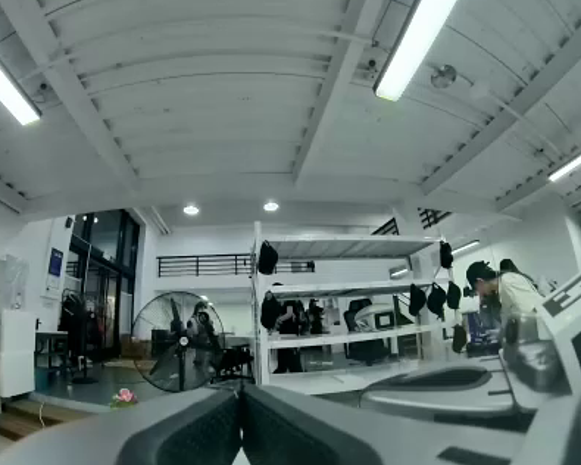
Depth comparison of point (186, 377) and point (424, 377): the farther is point (186, 377).
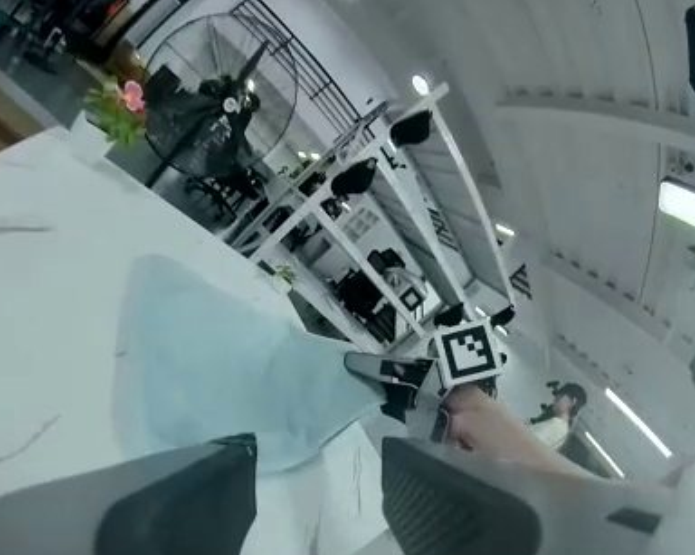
Depth comparison of point (321, 55) and point (352, 517): the farther is point (321, 55).
